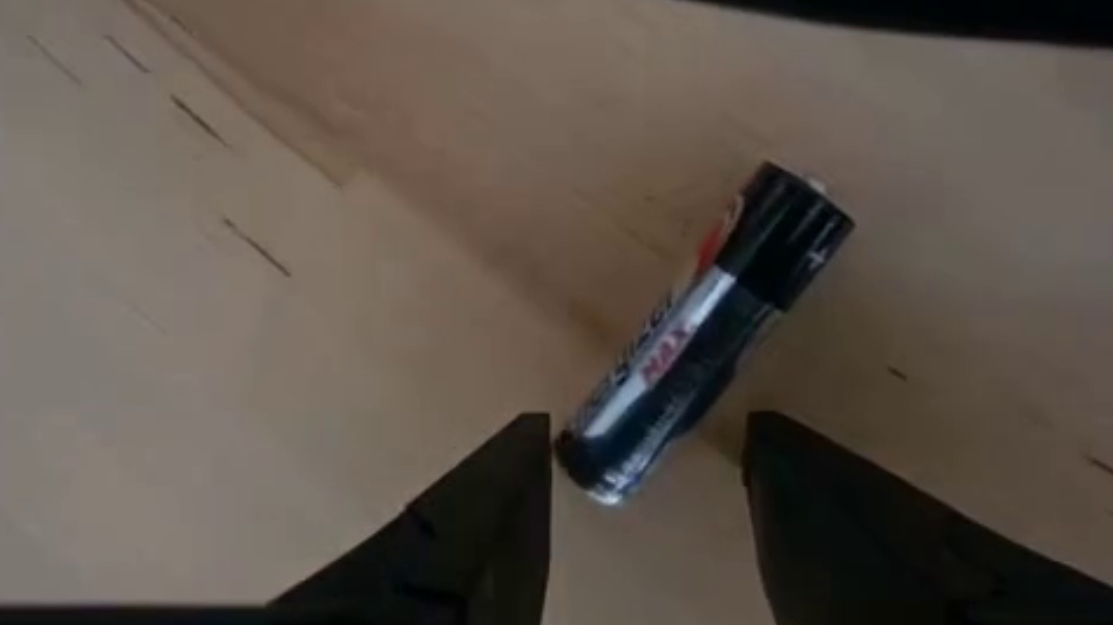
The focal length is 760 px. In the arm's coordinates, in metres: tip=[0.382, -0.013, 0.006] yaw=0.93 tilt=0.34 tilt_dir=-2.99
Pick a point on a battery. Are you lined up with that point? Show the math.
Battery: at (769, 247)
Where the gripper would land: (643, 447)
Offset right in the image ≈ 0.017 m
Offset up in the image ≈ 0.029 m
Image right, in the arm's axes = (cos(yaw), sin(yaw)) = (cos(0.93), sin(0.93)) = (0.598, 0.802)
Image up, in the arm's axes = (-sin(yaw), cos(yaw)) = (-0.802, 0.598)
Move = offset right × image right + offset up × image up = 0.017 × (0.598, 0.802) + 0.029 × (-0.802, 0.598) = (-0.013, 0.031) m
Goal = tip + move = (0.382, -0.013) + (-0.013, 0.031) = (0.369, 0.018) m
Length of the move = √((-0.013)² + 0.031²) = 0.034 m
Lined up (within 0.02 m)? 0.034 ≥ 0.02, so no
